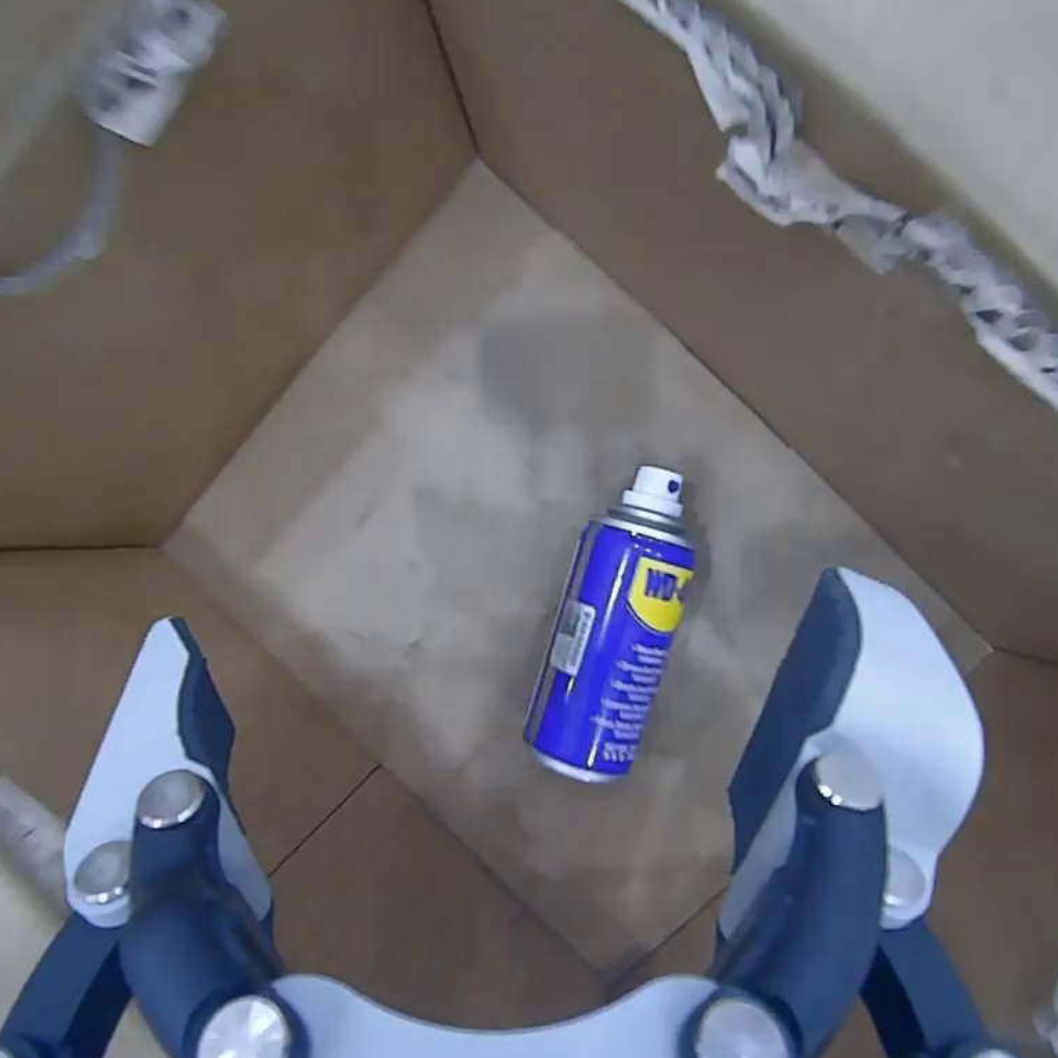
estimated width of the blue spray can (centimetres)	4.3
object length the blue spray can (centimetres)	11.6
